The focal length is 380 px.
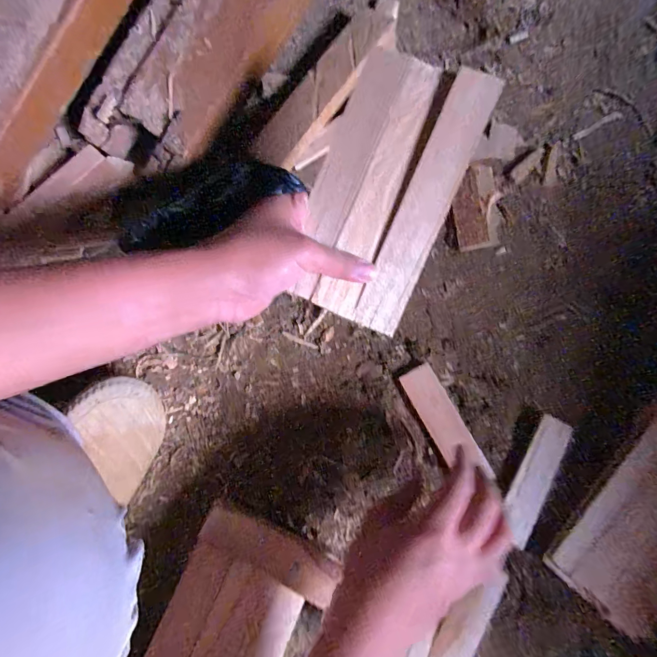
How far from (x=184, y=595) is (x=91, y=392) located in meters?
0.21

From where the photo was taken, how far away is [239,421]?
0.41m

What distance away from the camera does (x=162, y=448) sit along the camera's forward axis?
0.40 m

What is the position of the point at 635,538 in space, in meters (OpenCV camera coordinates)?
(0.302, 0.207, 0.371)

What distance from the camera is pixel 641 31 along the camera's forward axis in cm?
50.2

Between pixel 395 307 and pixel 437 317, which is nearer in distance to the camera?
pixel 395 307

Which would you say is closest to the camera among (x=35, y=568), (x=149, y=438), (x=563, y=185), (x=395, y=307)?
(x=35, y=568)

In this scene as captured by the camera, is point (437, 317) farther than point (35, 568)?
Yes

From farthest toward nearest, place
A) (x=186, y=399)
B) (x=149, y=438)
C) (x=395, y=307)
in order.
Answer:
(x=186, y=399) > (x=149, y=438) > (x=395, y=307)

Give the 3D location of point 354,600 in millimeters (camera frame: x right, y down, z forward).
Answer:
(19, 200, 277)

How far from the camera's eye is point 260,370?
0.42 m

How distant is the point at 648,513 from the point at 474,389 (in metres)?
0.20

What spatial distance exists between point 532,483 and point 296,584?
0.837 feet

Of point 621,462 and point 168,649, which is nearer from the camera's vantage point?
point 168,649

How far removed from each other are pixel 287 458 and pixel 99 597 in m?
0.22

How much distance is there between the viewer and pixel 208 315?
276mm

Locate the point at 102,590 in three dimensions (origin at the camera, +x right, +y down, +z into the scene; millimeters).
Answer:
(-122, 142, 203)

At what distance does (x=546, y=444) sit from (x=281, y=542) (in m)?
0.29

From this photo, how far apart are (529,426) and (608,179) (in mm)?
330

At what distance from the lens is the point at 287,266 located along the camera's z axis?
0.892 feet

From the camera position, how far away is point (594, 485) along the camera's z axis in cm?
38.5

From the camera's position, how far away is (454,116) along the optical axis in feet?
0.99

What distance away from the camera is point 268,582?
0.36 meters
